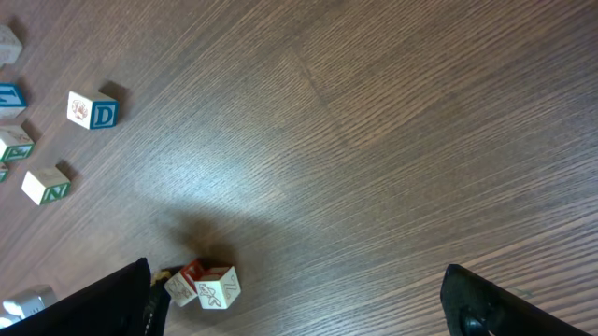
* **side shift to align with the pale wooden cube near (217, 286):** Left: 0.08 m.
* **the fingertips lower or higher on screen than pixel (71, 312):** Higher.
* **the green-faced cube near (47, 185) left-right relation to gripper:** Left.
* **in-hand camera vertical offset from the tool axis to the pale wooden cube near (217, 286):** Down: 0.15 m.
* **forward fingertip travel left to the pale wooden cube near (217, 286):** 0.14 m.
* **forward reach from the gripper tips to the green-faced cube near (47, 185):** 0.23 m.
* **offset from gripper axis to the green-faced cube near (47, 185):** Left: 0.29 m, then down: 0.09 m.
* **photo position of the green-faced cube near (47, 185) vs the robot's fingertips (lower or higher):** Higher.
